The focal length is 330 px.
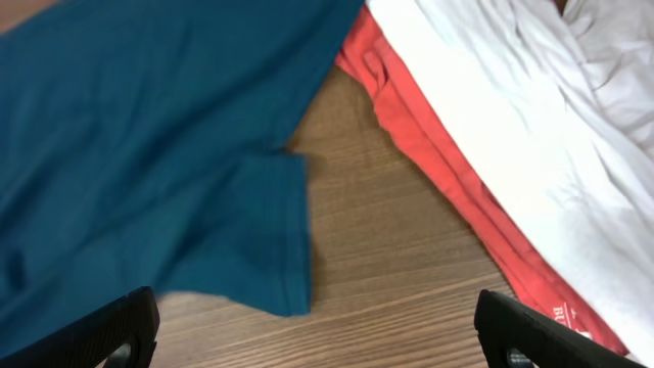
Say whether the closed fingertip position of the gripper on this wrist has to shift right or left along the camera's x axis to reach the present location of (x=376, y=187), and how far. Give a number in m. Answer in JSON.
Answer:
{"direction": "right", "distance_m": 0.052}

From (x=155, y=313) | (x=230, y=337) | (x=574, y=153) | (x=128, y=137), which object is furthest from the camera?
(x=128, y=137)

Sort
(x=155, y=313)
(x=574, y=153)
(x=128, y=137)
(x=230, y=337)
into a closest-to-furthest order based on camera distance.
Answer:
1. (x=155, y=313)
2. (x=574, y=153)
3. (x=230, y=337)
4. (x=128, y=137)

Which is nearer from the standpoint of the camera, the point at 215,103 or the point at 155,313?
the point at 155,313

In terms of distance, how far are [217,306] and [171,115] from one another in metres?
0.20

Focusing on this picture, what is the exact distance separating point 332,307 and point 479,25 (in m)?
0.29

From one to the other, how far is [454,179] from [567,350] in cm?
25.3

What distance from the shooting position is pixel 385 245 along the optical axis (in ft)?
1.05

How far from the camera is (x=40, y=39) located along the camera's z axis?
1.196 feet

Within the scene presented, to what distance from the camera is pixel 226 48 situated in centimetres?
34.6

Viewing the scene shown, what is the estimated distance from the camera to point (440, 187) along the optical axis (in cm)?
30.6

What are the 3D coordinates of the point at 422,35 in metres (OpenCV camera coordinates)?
(0.089, -0.133, 0.297)

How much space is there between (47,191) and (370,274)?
1.145 ft

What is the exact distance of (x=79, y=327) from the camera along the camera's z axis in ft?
0.22

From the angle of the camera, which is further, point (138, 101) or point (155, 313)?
point (138, 101)

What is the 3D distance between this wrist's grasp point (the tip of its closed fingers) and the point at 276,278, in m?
0.24

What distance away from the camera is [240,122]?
0.34 m

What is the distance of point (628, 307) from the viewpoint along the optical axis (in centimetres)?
26.7

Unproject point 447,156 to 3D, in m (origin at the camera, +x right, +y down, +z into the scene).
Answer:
(0.112, -0.024, 0.301)

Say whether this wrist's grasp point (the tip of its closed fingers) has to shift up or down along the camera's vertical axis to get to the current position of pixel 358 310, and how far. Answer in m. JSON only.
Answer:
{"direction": "down", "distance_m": 0.086}

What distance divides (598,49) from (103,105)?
498 millimetres

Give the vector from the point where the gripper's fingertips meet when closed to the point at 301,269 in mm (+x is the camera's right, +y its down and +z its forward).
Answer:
(-21, 49, 227)

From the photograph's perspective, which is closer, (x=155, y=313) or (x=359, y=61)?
(x=155, y=313)

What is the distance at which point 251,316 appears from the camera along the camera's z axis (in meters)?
0.32

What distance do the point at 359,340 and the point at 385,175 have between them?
0.16 metres

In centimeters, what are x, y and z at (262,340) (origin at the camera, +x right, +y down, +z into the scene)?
(-6.0, 15.3, 32.0)

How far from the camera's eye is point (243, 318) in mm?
323
